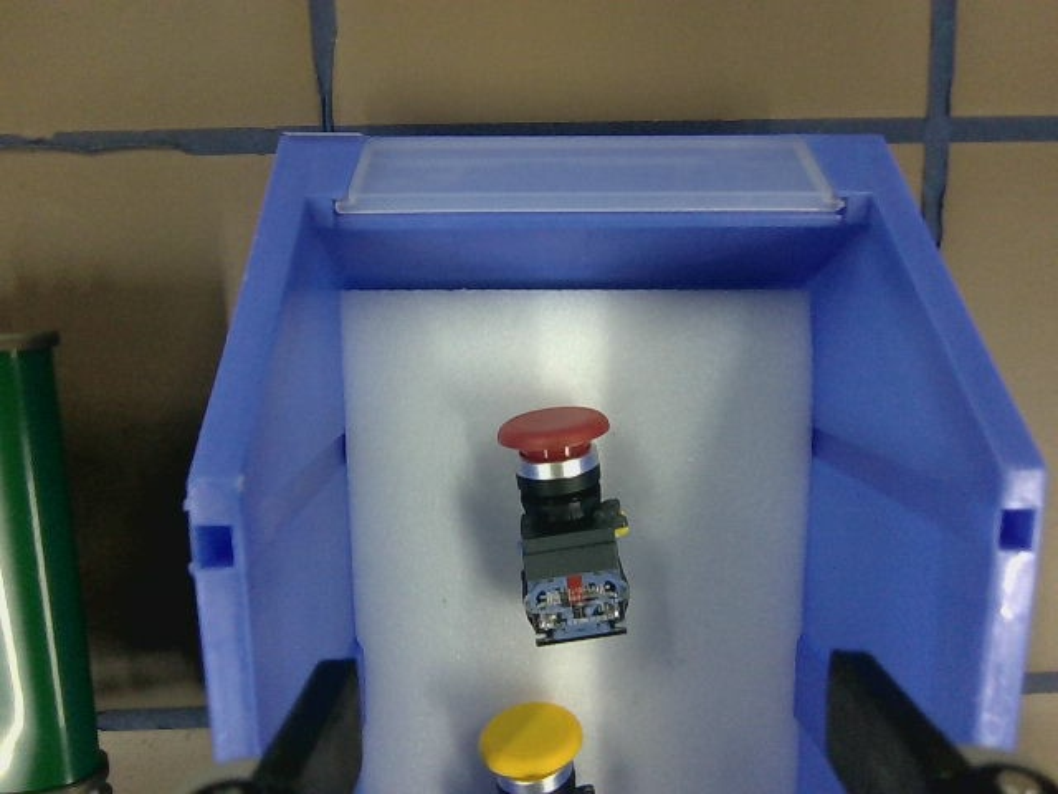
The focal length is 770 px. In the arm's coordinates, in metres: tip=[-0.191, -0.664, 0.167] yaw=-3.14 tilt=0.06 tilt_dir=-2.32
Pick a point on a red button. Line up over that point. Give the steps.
Red button: at (549, 434)
Going straight down, the gripper lands at: (556, 548)
Gap right in the picture ≈ -0.002 m
Gap up in the picture ≈ 0.039 m
Picture right, in the arm's axes = (cos(yaw), sin(yaw)) = (cos(-3.14), sin(-3.14)) = (-1.000, -0.002)
Picture up, in the arm's axes = (-sin(yaw), cos(yaw)) = (0.002, -1.000)
Move = gap right · picture right + gap up · picture up = -0.002 · (-1.000, -0.002) + 0.039 · (0.002, -1.000) = (0.002, -0.039) m
New position = tip + move = (-0.191, -0.664) + (0.002, -0.039) = (-0.189, -0.703) m
Length of the move = √(0.002² + (-0.039)²) = 0.039 m
Lined up before moving (within 0.02 m)? 0.039 ≥ 0.02, so no
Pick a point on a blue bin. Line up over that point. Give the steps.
Blue bin: at (928, 467)
Going straight down, the gripper lands at: (556, 548)
Gap right in the picture ≈ 0.100 m
Gap up in the picture ≈ 0.033 m
Picture right, in the arm's axes = (cos(yaw), sin(yaw)) = (cos(-3.14), sin(-3.14)) = (-1.000, -0.002)
Picture up, in the arm's axes = (-sin(yaw), cos(yaw)) = (0.002, -1.000)
Move = gap right · picture right + gap up · picture up = 0.100 · (-1.000, -0.002) + 0.033 · (0.002, -1.000) = (-0.100, -0.033) m
New position = tip + move = (-0.191, -0.664) + (-0.100, -0.033) = (-0.291, -0.697) m
Length of the move = √((-0.100)² + (-0.033)²) = 0.105 m
Lined up before moving (within 0.02 m)? 0.105 ≥ 0.02, so no
